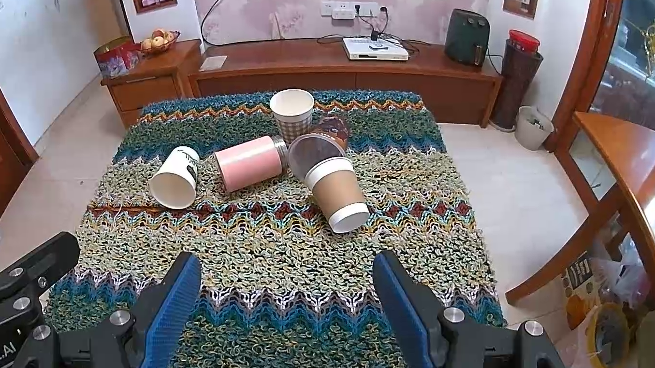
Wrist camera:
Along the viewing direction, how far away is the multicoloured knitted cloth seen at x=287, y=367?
Estimated at 11 inches.
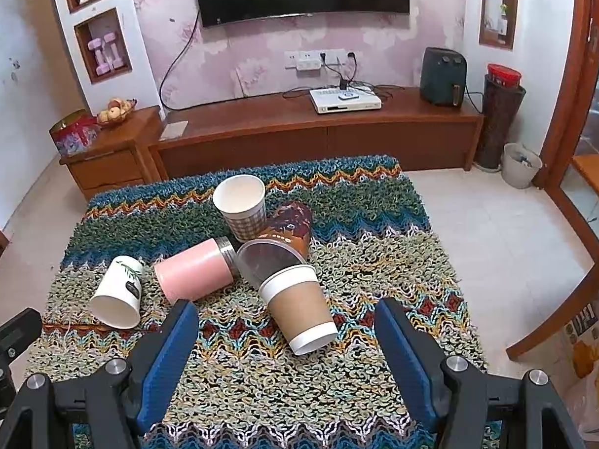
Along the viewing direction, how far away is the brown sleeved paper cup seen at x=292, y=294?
Estimated at 12 inches.
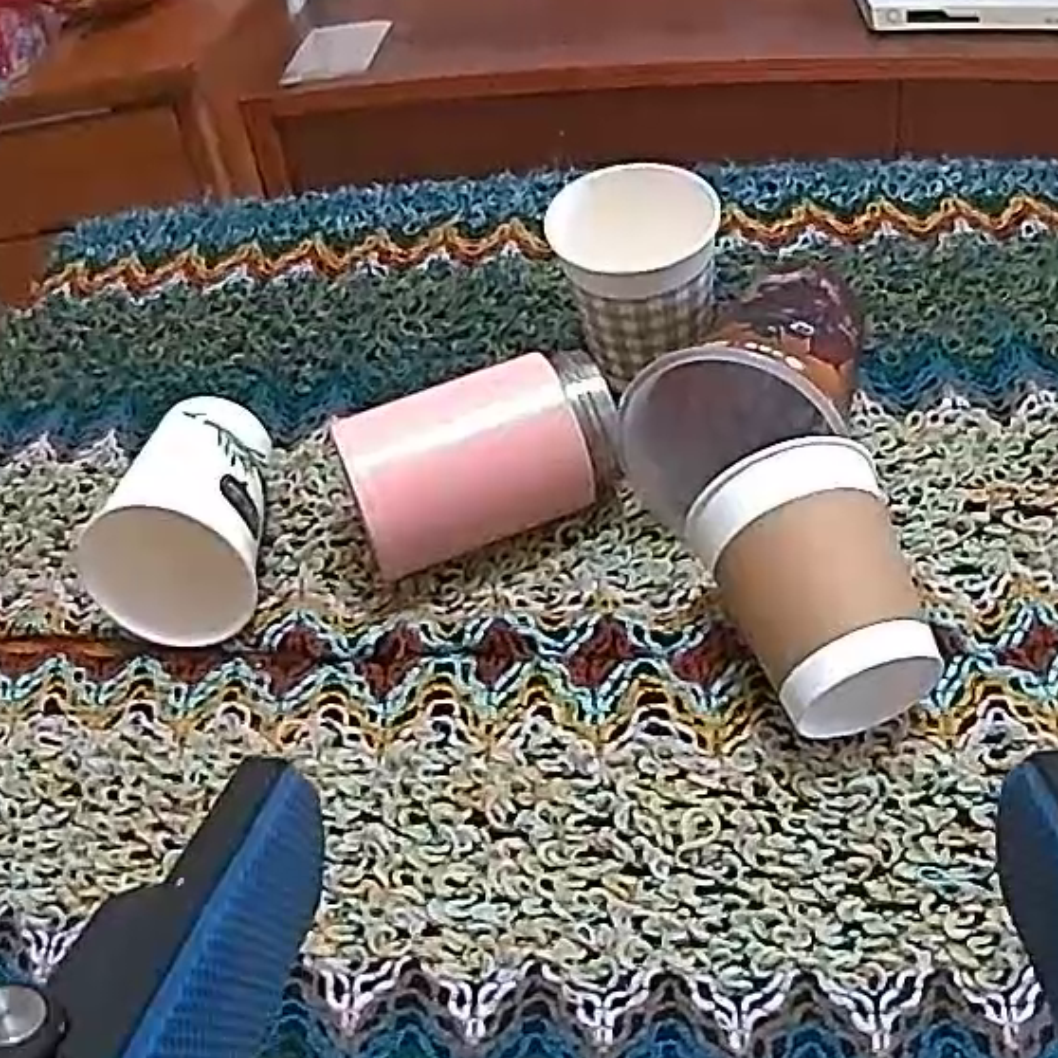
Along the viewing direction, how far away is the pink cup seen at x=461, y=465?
Estimated at 17 inches.
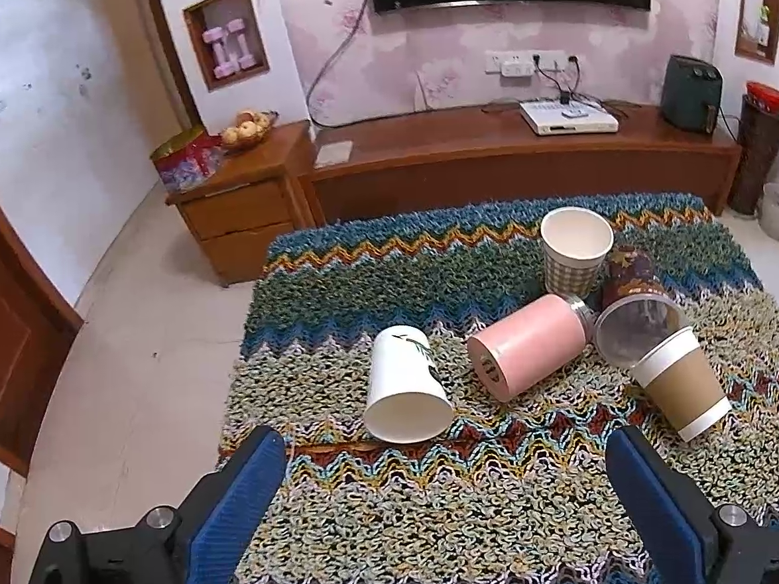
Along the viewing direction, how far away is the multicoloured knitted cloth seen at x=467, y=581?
Estimated at 10 inches.
